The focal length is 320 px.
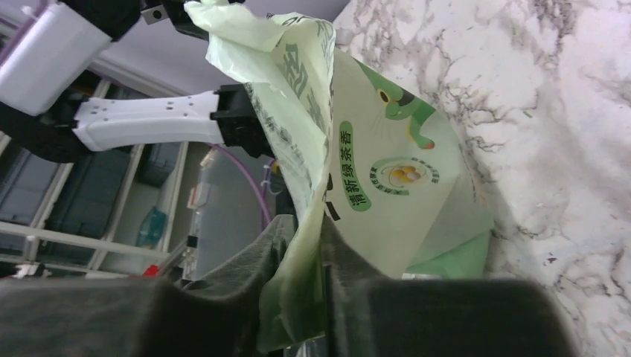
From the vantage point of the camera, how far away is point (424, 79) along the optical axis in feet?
1.190

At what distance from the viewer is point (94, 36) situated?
330 millimetres

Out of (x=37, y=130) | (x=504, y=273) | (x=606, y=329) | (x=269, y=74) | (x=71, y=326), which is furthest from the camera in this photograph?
(x=37, y=130)

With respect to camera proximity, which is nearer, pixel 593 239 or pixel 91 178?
pixel 593 239

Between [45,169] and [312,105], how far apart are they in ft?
7.456

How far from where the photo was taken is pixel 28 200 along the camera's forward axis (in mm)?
1684

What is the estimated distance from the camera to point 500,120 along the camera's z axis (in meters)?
0.275

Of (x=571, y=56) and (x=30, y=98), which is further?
(x=30, y=98)

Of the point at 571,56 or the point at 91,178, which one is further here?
the point at 91,178

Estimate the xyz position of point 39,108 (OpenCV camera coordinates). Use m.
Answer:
(-0.344, -0.089, 0.394)

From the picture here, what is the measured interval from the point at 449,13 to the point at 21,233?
2.103 metres

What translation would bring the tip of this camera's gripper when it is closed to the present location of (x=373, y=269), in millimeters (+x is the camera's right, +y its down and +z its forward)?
(20, 4, -65)

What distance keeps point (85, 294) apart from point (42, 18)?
0.415 metres

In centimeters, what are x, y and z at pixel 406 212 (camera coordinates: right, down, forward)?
(5.1, 1.8, 18.3)

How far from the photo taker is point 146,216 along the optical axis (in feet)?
7.321

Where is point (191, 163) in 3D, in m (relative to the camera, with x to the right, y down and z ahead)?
(-0.955, -0.131, 2.447)

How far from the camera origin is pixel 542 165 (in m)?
0.236

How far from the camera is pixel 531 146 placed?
0.247 m

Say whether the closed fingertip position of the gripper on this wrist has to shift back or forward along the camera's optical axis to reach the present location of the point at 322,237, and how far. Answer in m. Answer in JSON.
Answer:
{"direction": "back", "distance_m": 0.038}

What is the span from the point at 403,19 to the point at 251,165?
16.24 inches

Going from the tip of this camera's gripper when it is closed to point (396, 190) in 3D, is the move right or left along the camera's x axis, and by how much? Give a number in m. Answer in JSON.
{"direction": "right", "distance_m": 0.051}

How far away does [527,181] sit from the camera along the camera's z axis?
241mm

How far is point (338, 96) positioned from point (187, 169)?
2383mm

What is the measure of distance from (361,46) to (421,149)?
13.06 inches

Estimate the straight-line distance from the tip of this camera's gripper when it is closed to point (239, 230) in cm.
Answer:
52.1

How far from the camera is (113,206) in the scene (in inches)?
74.52

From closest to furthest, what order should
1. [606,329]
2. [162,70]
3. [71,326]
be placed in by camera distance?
[71,326]
[606,329]
[162,70]
